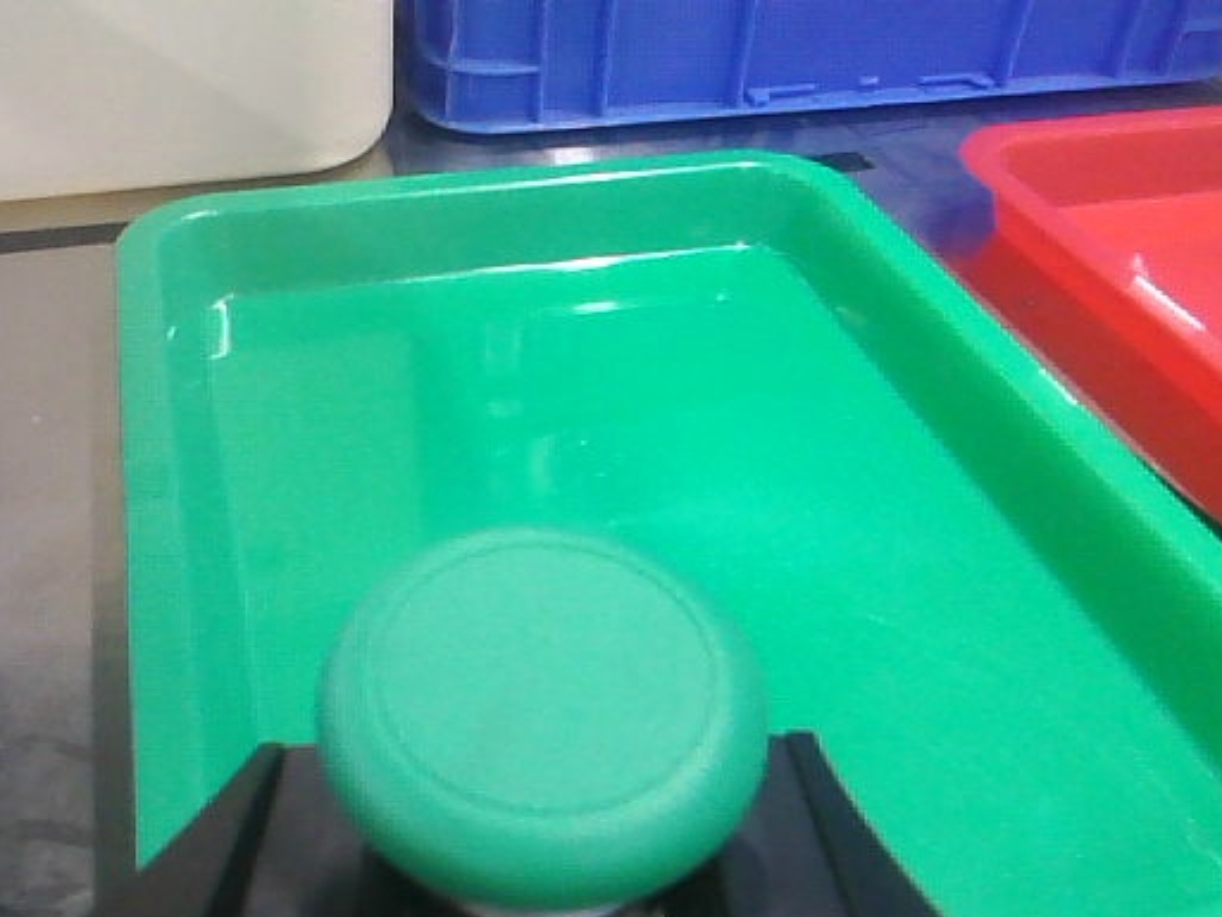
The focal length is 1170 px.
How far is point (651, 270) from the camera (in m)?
0.44
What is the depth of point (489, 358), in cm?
39.6
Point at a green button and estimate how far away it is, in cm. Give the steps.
Location: (544, 727)
Edge pixels: (320, 720), (763, 720)
Apparent span = 763 - 320 = 443 px
Real span: about 3.3 cm
Depth = focal length * real span / apparent span = 1170 * 3.3 / 443 = 8.7 cm
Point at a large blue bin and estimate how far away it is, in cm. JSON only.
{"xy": [496, 65], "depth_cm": 49.7}
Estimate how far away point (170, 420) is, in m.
0.31
